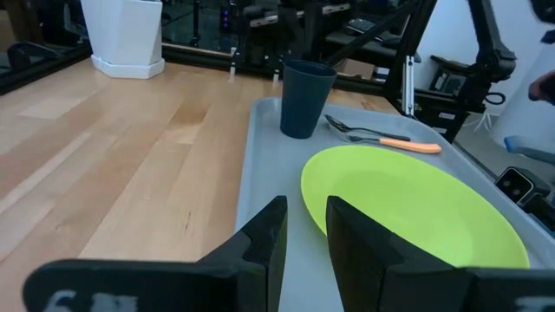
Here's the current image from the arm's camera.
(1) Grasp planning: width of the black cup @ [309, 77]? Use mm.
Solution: 67 mm.
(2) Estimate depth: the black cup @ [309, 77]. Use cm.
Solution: 40.4 cm.
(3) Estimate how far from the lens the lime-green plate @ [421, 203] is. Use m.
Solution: 0.364 m.
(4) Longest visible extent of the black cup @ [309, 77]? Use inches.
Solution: 4.9 in.
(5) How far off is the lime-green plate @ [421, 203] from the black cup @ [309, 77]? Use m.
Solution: 0.229 m.
